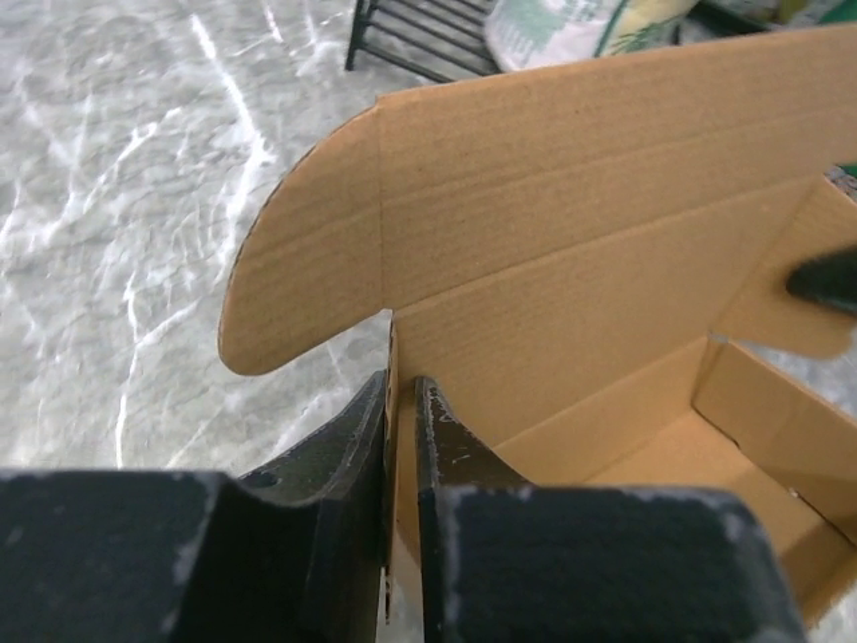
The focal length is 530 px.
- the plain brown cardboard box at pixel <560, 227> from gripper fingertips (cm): 6.1
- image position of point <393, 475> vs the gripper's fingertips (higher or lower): lower
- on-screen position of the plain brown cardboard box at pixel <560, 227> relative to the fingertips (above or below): above
